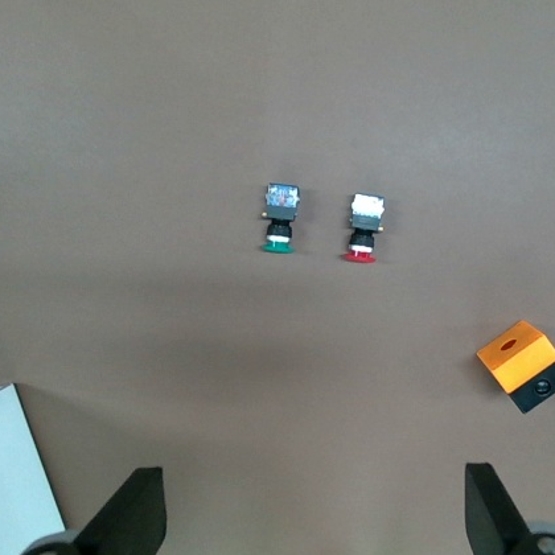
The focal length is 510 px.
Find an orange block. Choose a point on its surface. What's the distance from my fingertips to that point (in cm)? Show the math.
Where the fingertips would meet: pixel (315, 473), depth ≈ 16.4 cm
Orange block: pixel (521, 352), depth ≈ 56.5 cm
Ahead = object depth - fingertip depth = 56.5 - 16.4 = 40.1 cm
Right of the fingertips ≈ 20.1 cm
Down from the fingertips ≈ 1.2 cm
Total distance = √(ahead² + right² + down²) = √(40.1² + 20.1² + 1.2²) = 44.9 cm
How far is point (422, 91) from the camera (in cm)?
58.9
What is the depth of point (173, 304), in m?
0.632
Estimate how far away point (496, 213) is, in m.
0.612
